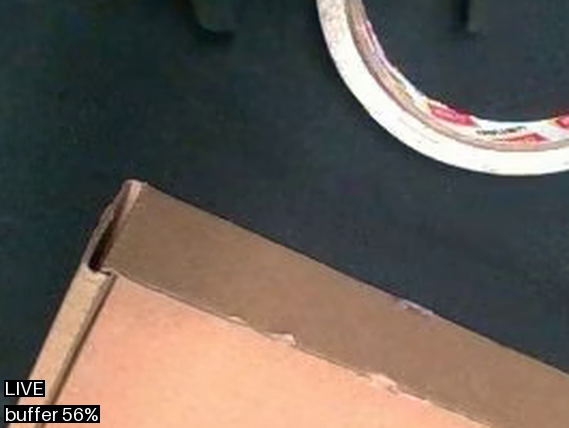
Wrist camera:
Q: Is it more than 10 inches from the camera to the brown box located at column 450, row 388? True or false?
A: False.
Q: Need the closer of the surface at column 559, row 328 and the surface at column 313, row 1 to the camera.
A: surface at column 313, row 1
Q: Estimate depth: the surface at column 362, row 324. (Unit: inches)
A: 8
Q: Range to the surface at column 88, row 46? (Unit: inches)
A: 8
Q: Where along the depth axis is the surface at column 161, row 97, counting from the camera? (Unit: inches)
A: 8
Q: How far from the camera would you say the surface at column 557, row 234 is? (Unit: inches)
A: 8
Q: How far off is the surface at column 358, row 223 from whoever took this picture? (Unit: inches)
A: 8
